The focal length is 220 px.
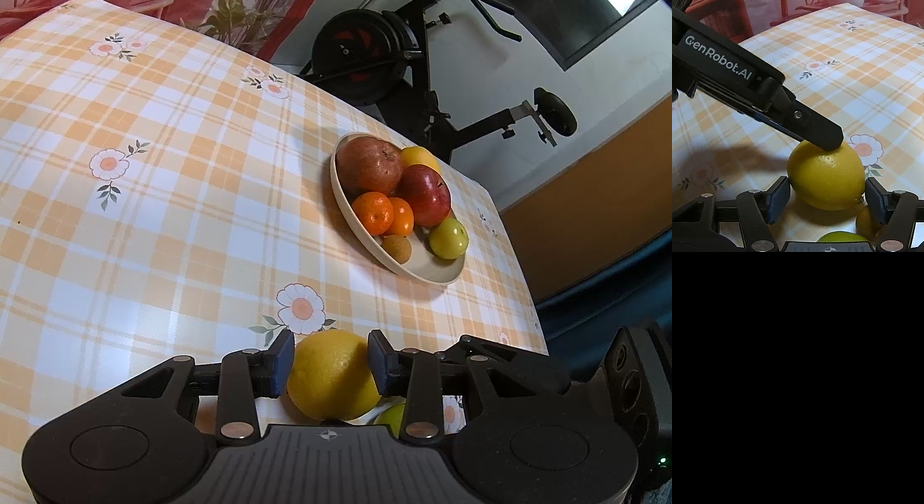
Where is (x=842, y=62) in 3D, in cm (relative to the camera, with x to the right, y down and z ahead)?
(6.8, -9.9, 32.8)

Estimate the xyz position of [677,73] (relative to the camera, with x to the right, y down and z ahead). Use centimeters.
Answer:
(-7.4, -3.2, 11.6)

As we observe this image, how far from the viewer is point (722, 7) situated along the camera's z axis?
60.3cm

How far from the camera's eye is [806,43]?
0.403m

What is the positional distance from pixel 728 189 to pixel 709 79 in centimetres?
15.1

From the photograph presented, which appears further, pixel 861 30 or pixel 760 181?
pixel 861 30

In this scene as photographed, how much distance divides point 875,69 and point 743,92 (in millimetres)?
259

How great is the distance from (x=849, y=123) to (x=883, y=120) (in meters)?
0.039

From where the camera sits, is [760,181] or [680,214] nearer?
[680,214]

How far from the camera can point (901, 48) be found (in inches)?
13.28

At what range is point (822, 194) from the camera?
0.128 m

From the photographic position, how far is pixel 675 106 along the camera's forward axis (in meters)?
0.348

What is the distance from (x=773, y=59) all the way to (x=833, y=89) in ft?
0.485

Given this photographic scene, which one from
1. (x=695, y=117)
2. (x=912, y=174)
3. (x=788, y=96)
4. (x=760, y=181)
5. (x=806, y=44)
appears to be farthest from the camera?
(x=806, y=44)

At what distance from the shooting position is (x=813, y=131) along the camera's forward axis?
0.134 m

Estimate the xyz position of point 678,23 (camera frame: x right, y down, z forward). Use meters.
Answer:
(-0.053, -0.044, 0.078)

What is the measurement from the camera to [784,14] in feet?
2.115

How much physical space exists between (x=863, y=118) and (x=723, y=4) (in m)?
0.611

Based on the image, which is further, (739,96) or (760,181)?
(760,181)

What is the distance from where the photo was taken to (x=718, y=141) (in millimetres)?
262

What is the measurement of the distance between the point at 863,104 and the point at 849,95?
0.084 ft

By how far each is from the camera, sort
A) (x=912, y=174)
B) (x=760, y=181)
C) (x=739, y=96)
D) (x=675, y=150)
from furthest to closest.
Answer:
(x=675, y=150)
(x=760, y=181)
(x=912, y=174)
(x=739, y=96)

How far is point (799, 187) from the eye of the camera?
13.6cm
